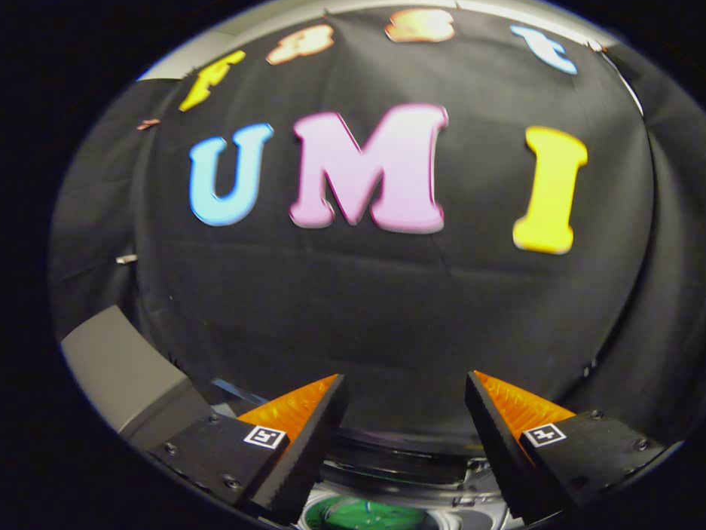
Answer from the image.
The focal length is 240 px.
Estimate the camera's range to the surface at (288, 187). No need to be exact.
=> 59 centimeters
Hey, which is nearer the camera, the surface at (315, 341) or the surface at (422, 255)?
=> the surface at (422, 255)
From the camera's viewpoint, is the surface at (510, 267) closer in than the surface at (292, 275)?
=> yep
Let me know the depth of the surface at (225, 171). No need to be exact.
=> 65 centimeters
Is the surface at (423, 201) in excess of 24 centimeters from the lens?
=> yep
Taking depth into account, what's the distance between the surface at (510, 267) and the surface at (423, 201)? No need to be exact.
=> 26 centimeters
